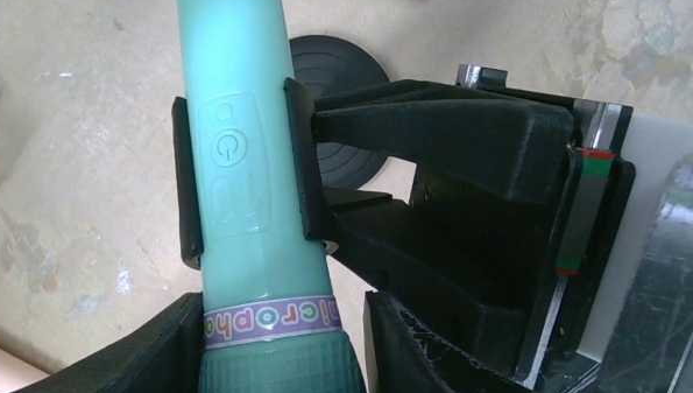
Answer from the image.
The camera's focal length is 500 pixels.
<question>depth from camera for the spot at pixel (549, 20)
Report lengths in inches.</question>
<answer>Roughly 13.6 inches.</answer>
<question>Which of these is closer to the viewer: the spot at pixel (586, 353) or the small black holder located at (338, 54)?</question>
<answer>The spot at pixel (586, 353).</answer>
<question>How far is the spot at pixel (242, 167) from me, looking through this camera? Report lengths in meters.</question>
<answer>Roughly 0.126 meters.</answer>
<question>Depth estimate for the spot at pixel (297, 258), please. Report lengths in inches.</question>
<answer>Roughly 4.8 inches.</answer>
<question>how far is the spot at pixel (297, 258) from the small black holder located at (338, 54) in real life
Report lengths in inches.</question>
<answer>Roughly 9.7 inches.</answer>
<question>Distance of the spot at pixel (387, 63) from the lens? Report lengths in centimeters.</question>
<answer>Roughly 35.1 centimeters.</answer>
